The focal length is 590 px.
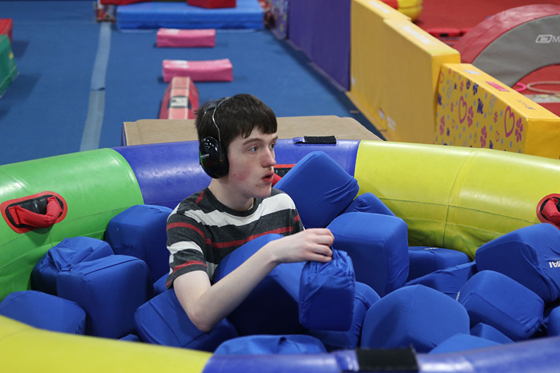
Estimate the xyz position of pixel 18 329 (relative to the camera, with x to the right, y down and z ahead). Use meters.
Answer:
(-0.51, 0.28, 1.16)

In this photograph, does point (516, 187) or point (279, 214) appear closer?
point (279, 214)

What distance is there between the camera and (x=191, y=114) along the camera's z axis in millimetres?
4348

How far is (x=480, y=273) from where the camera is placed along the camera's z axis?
1.56 metres

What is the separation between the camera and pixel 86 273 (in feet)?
5.06

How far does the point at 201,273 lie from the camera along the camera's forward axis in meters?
1.28

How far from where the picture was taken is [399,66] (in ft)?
12.8

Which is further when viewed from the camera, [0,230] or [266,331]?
[0,230]

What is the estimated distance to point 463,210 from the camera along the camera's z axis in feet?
6.57

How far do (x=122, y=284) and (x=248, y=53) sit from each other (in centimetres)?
542

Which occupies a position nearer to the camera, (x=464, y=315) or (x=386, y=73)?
(x=464, y=315)

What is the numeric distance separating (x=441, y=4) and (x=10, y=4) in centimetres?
649

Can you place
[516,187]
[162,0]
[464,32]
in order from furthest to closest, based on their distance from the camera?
[162,0] → [464,32] → [516,187]

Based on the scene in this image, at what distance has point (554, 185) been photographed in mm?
1868

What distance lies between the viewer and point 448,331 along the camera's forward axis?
1.30 m

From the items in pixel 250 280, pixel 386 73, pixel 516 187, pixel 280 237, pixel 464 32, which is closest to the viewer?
pixel 250 280

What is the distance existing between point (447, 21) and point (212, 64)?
2.31m

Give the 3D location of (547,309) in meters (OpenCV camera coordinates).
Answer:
(0.74, 0.34, 1.63)

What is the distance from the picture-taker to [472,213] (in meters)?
1.98

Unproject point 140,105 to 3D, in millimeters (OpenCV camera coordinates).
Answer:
(-1158, -676, 4898)

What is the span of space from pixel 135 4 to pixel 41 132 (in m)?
3.92

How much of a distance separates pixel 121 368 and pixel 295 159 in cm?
135

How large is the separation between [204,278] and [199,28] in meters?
6.77
